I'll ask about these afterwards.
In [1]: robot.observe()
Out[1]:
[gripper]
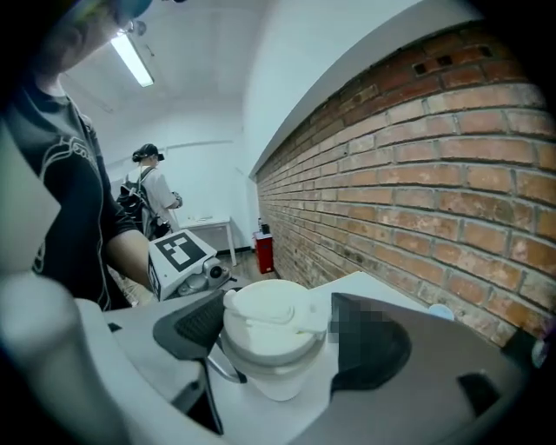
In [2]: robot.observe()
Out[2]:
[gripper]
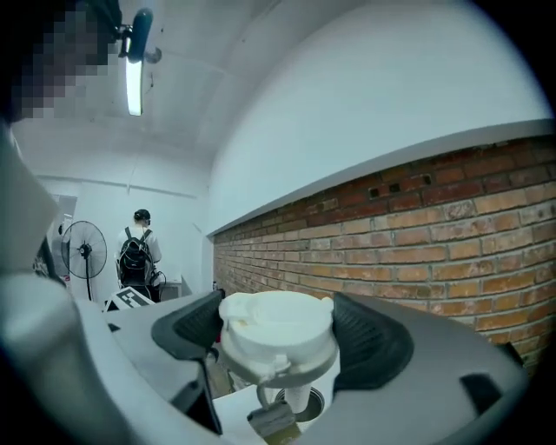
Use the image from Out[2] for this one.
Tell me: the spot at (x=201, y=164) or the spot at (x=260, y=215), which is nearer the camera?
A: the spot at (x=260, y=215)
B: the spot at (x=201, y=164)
A: the spot at (x=260, y=215)
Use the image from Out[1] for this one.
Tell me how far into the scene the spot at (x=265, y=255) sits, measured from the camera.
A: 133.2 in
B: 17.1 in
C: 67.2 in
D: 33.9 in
C: 67.2 in
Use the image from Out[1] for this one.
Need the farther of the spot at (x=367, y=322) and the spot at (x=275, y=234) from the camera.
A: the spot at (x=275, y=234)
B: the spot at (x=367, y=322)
A: the spot at (x=275, y=234)
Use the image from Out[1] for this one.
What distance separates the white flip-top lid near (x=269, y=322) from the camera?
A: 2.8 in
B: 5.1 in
A: 2.8 in
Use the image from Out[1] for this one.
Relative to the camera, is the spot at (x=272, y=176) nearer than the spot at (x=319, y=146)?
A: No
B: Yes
A: No
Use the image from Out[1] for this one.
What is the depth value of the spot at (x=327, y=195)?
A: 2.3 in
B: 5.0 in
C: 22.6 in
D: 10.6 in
C: 22.6 in
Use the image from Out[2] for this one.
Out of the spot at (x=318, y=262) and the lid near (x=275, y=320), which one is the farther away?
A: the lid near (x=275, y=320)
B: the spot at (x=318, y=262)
B: the spot at (x=318, y=262)
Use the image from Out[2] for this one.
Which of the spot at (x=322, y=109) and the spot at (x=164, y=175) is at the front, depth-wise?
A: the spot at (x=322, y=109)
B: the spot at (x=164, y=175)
A: the spot at (x=322, y=109)
